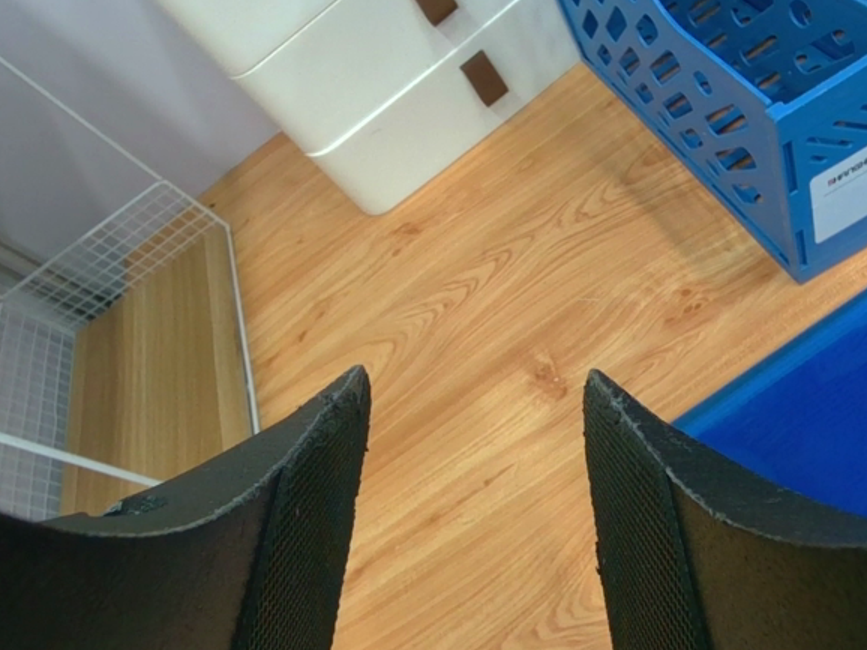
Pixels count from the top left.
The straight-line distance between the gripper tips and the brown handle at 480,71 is 36.4 cm.
